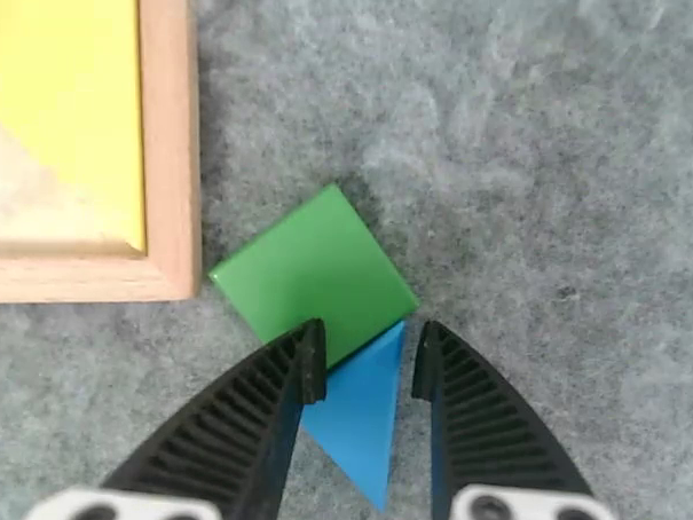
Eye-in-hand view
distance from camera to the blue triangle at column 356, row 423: 0.125 meters
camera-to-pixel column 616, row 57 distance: 0.125 meters
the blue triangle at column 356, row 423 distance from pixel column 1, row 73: 0.110 meters
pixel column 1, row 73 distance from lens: 0.110 meters
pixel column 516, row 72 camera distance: 0.124 meters
